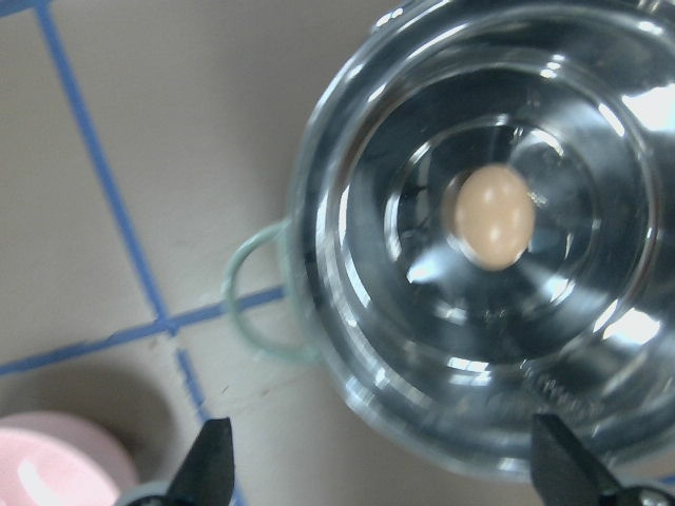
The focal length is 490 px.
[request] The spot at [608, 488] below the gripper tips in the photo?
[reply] Yes.
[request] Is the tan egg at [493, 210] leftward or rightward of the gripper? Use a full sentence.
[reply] Measured against the claw, the tan egg at [493, 210] lies right.
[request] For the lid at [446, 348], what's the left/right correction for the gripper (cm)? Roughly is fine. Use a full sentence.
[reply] Compared with the fingertips, the lid at [446, 348] sits off to the side by 5 cm right.
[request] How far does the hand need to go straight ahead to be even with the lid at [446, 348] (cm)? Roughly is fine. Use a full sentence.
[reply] The lid at [446, 348] lies ahead of the gripper tips, along the gripper axis, by 14 cm.
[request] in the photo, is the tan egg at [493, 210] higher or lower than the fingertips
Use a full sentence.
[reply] The tan egg at [493, 210] is higher in the photo.
